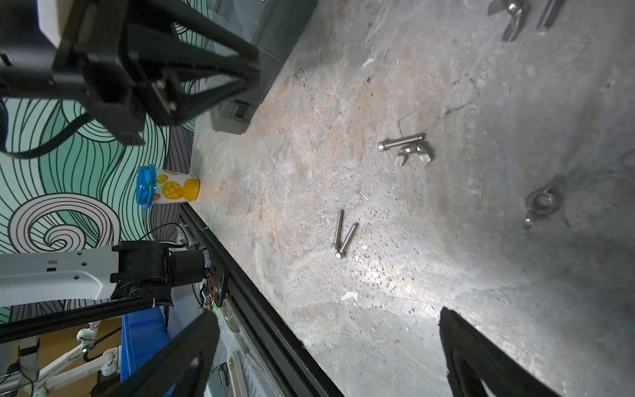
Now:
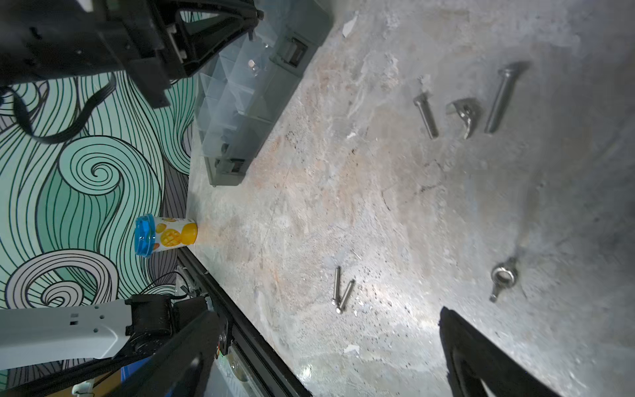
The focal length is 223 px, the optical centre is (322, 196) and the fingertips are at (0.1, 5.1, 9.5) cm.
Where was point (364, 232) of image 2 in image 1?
[374, 169]
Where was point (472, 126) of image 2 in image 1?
[519, 25]
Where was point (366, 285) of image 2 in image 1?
[371, 227]
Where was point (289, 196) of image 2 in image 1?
[294, 140]
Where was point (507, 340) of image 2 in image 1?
[537, 278]
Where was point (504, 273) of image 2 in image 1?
[543, 198]
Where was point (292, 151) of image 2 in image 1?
[300, 90]
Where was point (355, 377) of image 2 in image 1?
[351, 325]
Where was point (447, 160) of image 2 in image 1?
[482, 73]
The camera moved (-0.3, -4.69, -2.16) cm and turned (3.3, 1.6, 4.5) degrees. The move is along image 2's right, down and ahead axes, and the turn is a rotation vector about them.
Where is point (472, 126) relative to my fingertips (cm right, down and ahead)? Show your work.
In image 1: (519, 25)
Lens distortion: small
Corrected for the turn = (519, 25) rotated by (-3.3, -1.6, -4.5) degrees = (488, 35)
Disparity in y = 35 − 126 = -91 px
Pixels from centre = 35 − 196 = -161 px
Depth = (focal length × move down − pixels from centre × move ahead) ÷ disparity = (223 × (-4.69) − (-161) × (-2.16)) ÷ (-91) = (-1045.87 − 347.76) ÷ (-91) = -1393.63 ÷ (-91) = 15.3 cm
Right of the camera ≈ 10.3 cm
Down from the camera ≈ -4.5 cm
Offset = (right, down, depth) − fingertips = (10.3, -4.5, 15.3) − (0.1, 5.1, 9.5) = (10.2, -9.6, 5.8) cm
Between the fingers? no
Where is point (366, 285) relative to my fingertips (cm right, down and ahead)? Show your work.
In image 1: (371, 227)
Lens distortion: small, but non-square pixels can throw off triangulation
Estimated depth ≈ 21.6 cm
Right of the camera ≈ 4.3 cm
Down from the camera ≈ 8.0 cm
Offset = (right, down, depth) − fingertips = (4.3, 8.0, 21.6) − (0.1, 5.1, 9.5) = (4.2, 2.9, 12.1) cm
Between the fingers? no
